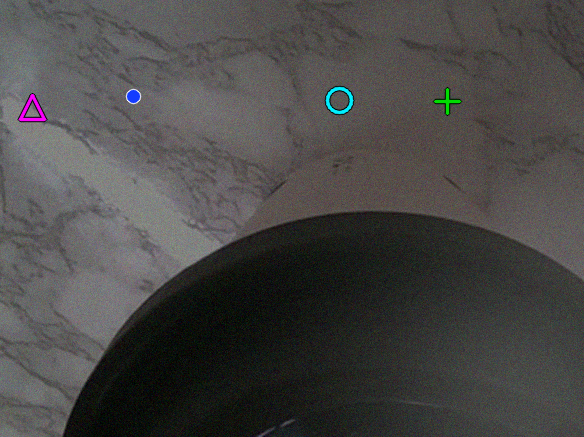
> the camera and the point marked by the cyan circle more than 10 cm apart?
yes
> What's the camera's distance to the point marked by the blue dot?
18.8 cm
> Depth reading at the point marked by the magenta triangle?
19.2 cm
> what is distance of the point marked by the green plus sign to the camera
18.1 cm
